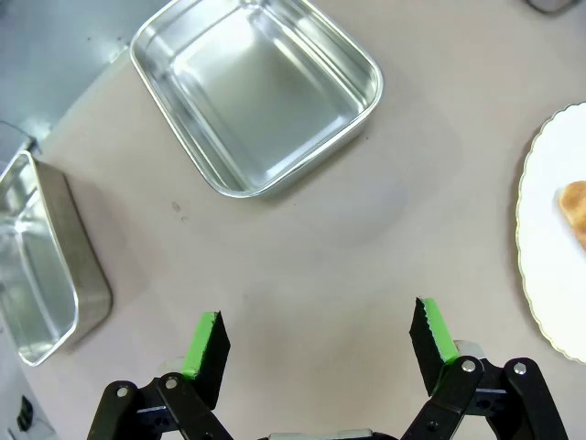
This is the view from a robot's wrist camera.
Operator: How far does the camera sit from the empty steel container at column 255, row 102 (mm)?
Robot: 252 millimetres or so.
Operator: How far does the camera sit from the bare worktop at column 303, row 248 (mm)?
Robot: 240 millimetres or so.
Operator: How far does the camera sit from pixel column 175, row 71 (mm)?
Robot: 257 millimetres or so.
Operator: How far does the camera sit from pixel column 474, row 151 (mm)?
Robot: 223 millimetres or so.
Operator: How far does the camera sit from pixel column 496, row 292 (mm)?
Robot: 212 millimetres or so.
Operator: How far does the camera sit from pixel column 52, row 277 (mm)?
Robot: 280 millimetres or so.
